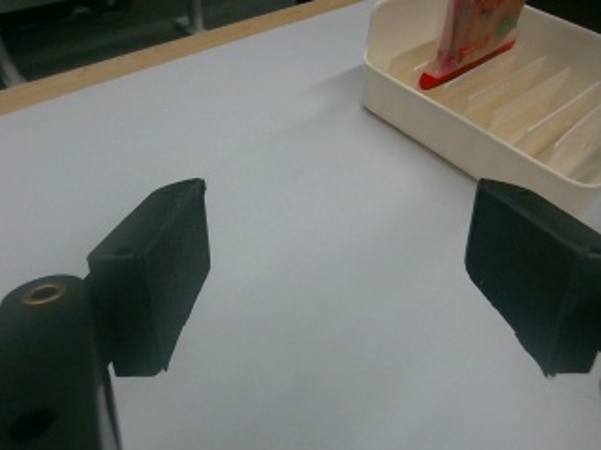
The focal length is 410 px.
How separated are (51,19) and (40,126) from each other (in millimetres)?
1915

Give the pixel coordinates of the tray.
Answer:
(517, 132)

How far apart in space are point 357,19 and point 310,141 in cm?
27.9

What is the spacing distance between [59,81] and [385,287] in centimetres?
38.7

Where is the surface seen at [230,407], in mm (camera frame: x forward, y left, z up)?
(212, 36, -95)

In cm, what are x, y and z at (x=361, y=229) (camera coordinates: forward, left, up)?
(29.9, -4.5, -0.3)

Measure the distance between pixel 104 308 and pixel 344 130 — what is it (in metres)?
0.329

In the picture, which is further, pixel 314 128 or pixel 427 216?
pixel 314 128

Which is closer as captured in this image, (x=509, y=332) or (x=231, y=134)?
(x=509, y=332)

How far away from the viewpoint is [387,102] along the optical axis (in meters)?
0.362

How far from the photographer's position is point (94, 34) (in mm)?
1814

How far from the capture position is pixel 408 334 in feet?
0.806

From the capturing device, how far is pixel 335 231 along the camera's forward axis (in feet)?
0.971

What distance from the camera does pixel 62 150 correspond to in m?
0.335

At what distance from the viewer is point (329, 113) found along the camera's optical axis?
1.293ft

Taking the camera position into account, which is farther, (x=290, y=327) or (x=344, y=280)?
(x=344, y=280)

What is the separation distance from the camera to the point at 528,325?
3.34 inches

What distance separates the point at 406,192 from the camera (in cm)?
32.8
